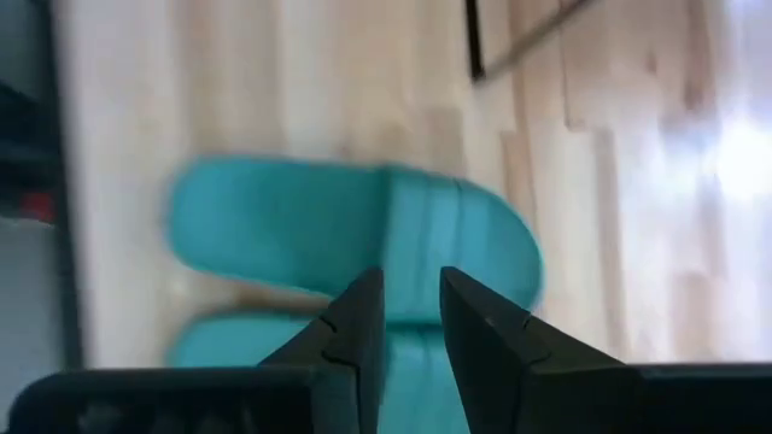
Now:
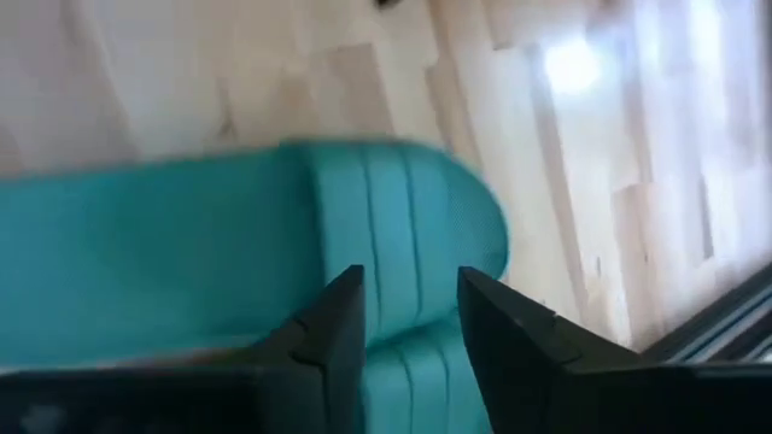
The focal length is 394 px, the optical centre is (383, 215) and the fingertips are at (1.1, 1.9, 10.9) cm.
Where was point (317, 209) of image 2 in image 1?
[386, 216]
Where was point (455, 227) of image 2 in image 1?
[492, 256]
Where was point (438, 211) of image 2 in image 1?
[479, 239]
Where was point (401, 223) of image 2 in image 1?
[446, 240]
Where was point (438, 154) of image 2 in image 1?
[492, 197]
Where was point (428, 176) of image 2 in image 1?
[477, 211]
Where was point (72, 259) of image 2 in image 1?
[230, 210]
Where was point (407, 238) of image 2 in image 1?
[449, 253]
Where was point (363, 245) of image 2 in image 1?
[412, 250]
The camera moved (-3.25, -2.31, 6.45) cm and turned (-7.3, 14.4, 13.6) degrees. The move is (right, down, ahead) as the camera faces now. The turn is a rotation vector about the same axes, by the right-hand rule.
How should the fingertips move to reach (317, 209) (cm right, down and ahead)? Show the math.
Same point in image 1: (386, 216)
Lens distortion: small
Without the rotation = (386, 216) rotated by (7.3, -14.4, -13.6) degrees = (280, 176)
Parallax in x = 280 - 317 = -37 px
Pixels from centre = 280 - 383 = -103 px
Depth = (focal length · move right - pixels from centre · move ahead) / parallax = (394 · (-3.25) - (-103) · 6.45) / (-37) = (-1280.5 - (-664.35)) / (-37) = -616.15 / (-37) = 16.7 cm
Right of the camera = (x - centre x) · depth / focal length = (317 - 383) · 16.7 / 394 = -2.8 cm
Down from the camera = (y - centre y) · depth / focal length = (209 - 215) · 16.7 / 394 = -0.3 cm
From the fingertips = (right, down, depth) - fingertips = (-2.8, -0.3, 16.7) - (1.1, 1.9, 10.9) = (-3.9, -2.2, 5.8) cm
If I closed now, would that point be between the fingertips? no
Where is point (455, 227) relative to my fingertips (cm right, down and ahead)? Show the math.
Same point in image 1: (492, 256)
Lens distortion: small
Without the rotation = (492, 256) rotated by (7.3, -14.4, -13.6) degrees = (391, 191)
Parallax in x = 391 - 455 = -64 px
Pixels from centre = 391 - 383 = 8 px
Depth = (focal length · move right - pixels from centre · move ahead) / parallax = (394 · (-3.25) - 8 · 6.45) / (-64) = (-1280.5 - 51.6) / (-64) = -1332.1 / (-64) = 20.8 cm
Right of the camera = (x - centre x) · depth / focal length = (455 - 383) · 20.8 / 394 = 3.8 cm
Down from the camera = (y - centre y) · depth / focal length = (227 - 215) · 20.8 / 394 = 0.6 cm
From the fingertips = (right, down, depth) - fingertips = (3.8, 0.6, 20.8) - (1.1, 1.9, 10.9) = (2.7, -1.3, 9.9) cm
If I closed now, would that point be between the fingertips? no
